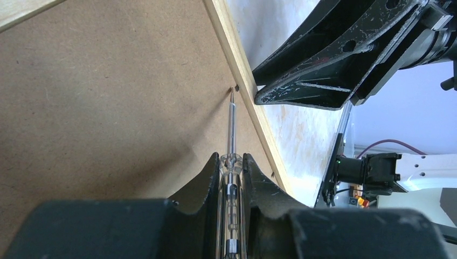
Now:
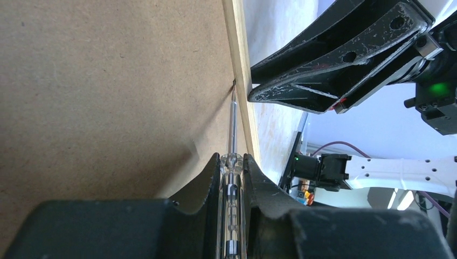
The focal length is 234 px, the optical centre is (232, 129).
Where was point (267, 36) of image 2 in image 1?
[277, 40]
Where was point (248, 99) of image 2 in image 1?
[255, 102]
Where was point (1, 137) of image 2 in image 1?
[8, 147]
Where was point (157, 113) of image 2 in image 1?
[148, 122]
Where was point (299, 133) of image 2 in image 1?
[340, 134]
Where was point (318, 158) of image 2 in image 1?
[363, 160]
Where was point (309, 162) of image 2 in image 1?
[352, 164]
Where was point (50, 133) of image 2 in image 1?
[48, 142]
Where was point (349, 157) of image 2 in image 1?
[399, 156]
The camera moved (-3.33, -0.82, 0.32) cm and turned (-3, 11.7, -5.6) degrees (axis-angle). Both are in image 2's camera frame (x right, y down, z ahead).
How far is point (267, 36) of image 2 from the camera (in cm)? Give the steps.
Match in image 1: (277, 40)
Lens distortion: small
Without the rotation = (277, 40) rotated by (3, -11.7, 5.6) degrees = (238, 30)
Disparity in x = 238 - 267 = -29 px
Pixels from centre = 238 - 232 = 6 px
Depth = (focal length * move right - pixels from centre * move ahead) / disparity = (234 * (-3.33) - 6 * 0.32) / (-29) = (-779.22 - 1.92) / (-29) = -781.14 / (-29) = 26.9 cm
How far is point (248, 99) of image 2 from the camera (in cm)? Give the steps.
Match in image 1: (255, 102)
Lens distortion: small
Without the rotation = (255, 102) rotated by (3, -11.7, 5.6) degrees = (210, 90)
Disparity in x = 210 - 248 = -38 px
Pixels from centre = 210 - 232 = -22 px
Depth = (focal length * move right - pixels from centre * move ahead) / disparity = (234 * (-3.33) - (-22) * 0.32) / (-38) = (-779.22 - (-7.04)) / (-38) = -772.18 / (-38) = 20.3 cm
